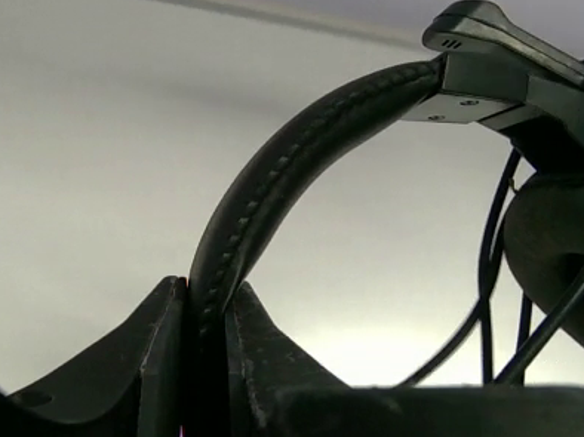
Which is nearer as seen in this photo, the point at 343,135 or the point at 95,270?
the point at 343,135

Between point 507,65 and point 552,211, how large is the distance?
1.64 inches

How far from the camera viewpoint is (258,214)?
0.126 meters

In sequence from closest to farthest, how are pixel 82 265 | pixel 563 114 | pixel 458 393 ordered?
1. pixel 458 393
2. pixel 563 114
3. pixel 82 265

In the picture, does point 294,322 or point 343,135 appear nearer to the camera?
point 343,135

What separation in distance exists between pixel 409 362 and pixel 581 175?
27.3cm

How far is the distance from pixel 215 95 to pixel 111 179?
11.4 centimetres

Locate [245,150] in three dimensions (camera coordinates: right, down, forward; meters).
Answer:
(-0.038, -0.054, 0.464)

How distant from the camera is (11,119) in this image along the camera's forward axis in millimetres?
446

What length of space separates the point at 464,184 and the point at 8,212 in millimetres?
356

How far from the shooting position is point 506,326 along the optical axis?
0.434 metres

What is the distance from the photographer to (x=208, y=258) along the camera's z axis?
0.123 meters

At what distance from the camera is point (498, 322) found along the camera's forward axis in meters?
0.435

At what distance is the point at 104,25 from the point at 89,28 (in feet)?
0.043

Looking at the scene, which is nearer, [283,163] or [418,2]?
[283,163]

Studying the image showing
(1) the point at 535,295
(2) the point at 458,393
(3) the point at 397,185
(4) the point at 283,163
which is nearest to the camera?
(2) the point at 458,393

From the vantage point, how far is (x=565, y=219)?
0.164 meters

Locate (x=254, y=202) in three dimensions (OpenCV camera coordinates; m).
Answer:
(-0.008, -0.004, 0.127)

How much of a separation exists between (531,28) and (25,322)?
0.474 meters

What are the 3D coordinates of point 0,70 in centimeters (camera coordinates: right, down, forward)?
(-24.5, -12.5, 46.4)

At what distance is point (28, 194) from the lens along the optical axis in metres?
0.422

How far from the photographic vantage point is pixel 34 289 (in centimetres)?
39.3

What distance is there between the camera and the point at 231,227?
0.124 meters
